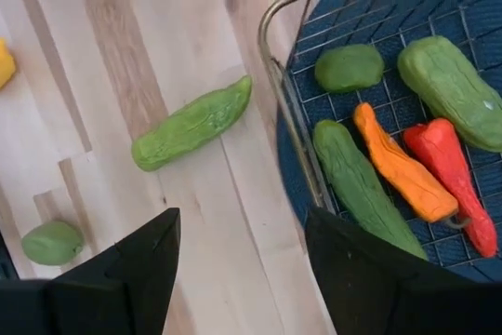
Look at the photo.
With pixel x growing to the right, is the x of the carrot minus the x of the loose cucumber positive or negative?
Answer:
positive
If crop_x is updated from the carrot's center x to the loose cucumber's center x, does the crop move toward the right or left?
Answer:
left
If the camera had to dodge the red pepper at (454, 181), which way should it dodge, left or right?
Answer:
left
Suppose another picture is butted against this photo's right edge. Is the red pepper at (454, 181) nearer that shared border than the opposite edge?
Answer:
yes
